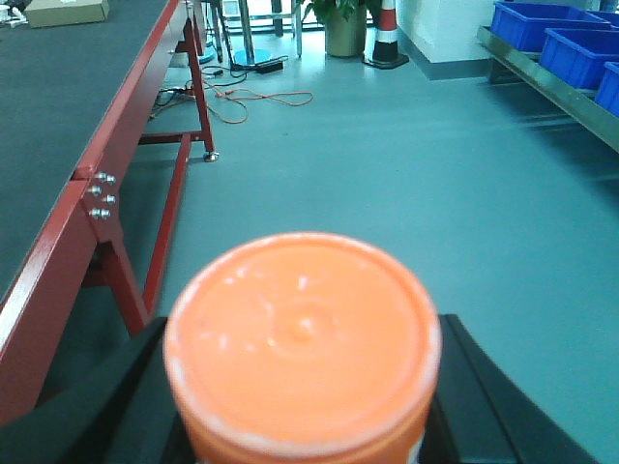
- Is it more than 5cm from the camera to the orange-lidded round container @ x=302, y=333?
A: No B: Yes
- B
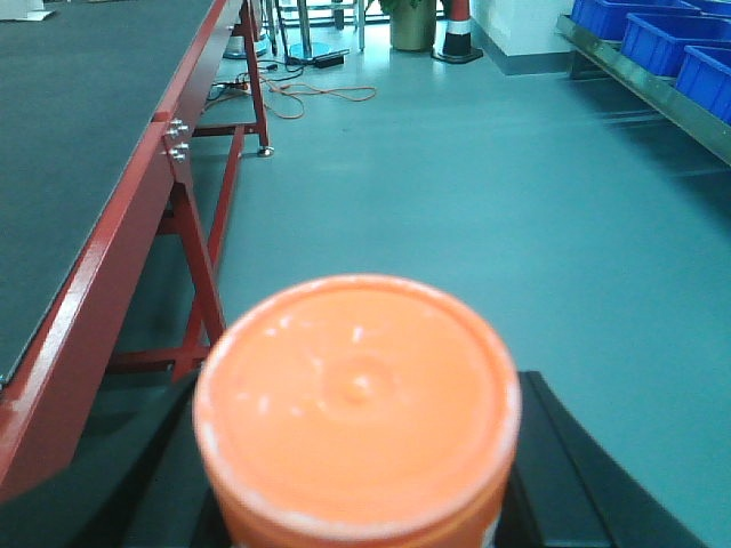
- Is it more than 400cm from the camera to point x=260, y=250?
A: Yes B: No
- B
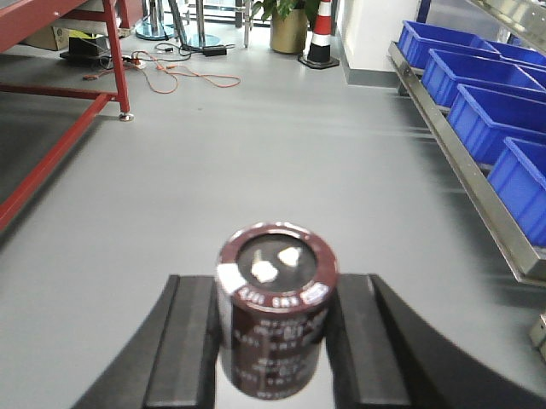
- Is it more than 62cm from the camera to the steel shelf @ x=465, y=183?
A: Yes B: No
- A
